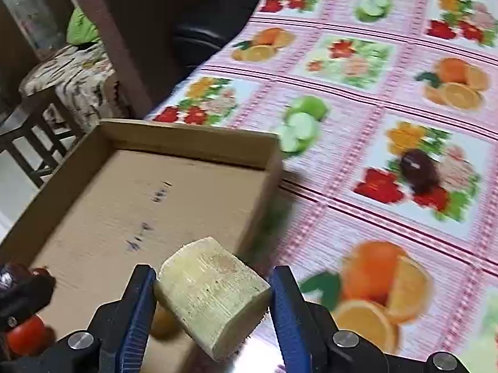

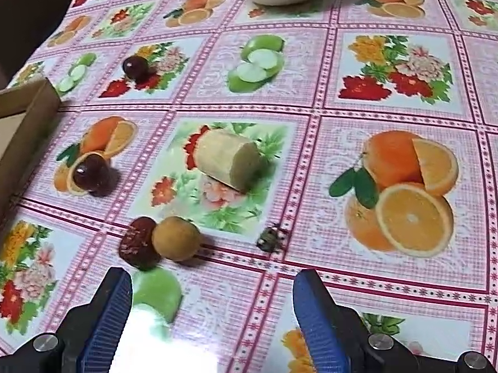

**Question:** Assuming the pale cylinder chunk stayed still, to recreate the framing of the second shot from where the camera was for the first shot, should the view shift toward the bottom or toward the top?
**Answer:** Toward the bottom.

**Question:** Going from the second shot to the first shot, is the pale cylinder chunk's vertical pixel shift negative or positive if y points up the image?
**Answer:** Negative.

